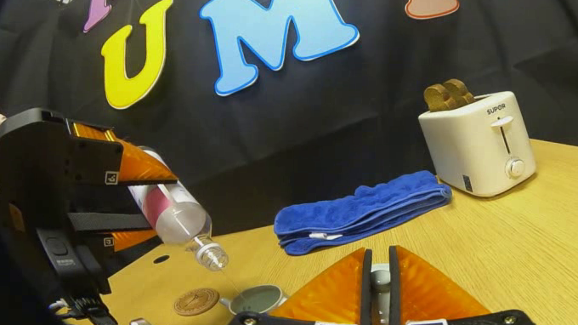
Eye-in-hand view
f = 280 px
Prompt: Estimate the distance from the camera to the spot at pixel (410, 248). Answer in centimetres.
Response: The spot at pixel (410, 248) has a depth from the camera of 31.7 cm.

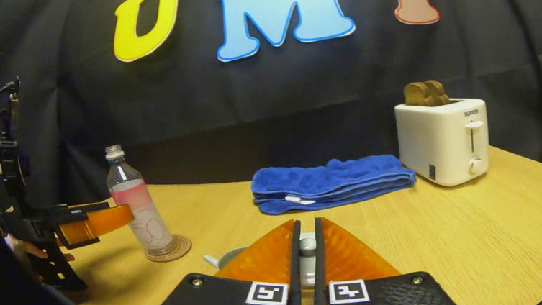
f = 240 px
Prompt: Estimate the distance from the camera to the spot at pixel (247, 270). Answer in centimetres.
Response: The spot at pixel (247, 270) has a depth from the camera of 9.1 cm.

